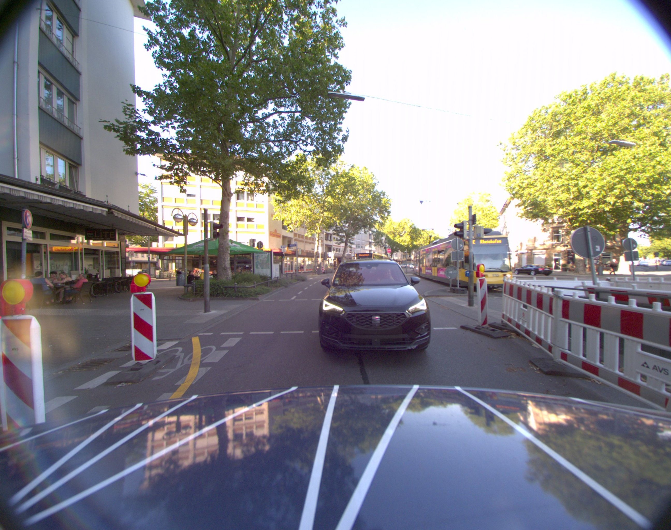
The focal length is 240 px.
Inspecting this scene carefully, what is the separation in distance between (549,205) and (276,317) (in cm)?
3526

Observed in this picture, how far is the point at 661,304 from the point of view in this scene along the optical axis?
4207mm

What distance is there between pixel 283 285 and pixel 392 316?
12.5m

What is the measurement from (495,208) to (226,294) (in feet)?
209

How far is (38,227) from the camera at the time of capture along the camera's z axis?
30.7 feet

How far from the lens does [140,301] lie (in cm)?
1052

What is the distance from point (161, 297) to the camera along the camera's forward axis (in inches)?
472

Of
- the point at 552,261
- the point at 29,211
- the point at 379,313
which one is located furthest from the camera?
the point at 552,261

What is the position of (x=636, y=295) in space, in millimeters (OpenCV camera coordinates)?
(5856, 543, 4610)

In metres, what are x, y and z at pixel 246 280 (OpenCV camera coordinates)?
(-4.61, 0.66, 11.99)

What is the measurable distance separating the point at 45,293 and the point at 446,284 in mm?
19199

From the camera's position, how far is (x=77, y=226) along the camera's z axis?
1124 cm

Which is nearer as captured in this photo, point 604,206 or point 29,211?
point 29,211

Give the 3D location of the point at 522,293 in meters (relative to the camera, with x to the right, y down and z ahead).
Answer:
(3.41, 0.47, 4.33)

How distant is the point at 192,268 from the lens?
1464 inches

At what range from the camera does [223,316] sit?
7.73 meters

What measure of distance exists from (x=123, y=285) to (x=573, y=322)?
62.2 feet

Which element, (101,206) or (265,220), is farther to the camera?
(265,220)

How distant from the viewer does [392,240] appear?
71.2 meters

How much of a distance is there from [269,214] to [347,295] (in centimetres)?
3079

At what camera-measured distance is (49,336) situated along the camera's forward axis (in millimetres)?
5534

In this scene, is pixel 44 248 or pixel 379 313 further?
pixel 44 248

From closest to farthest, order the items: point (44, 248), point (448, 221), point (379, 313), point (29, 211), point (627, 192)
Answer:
point (379, 313) < point (29, 211) < point (44, 248) < point (627, 192) < point (448, 221)
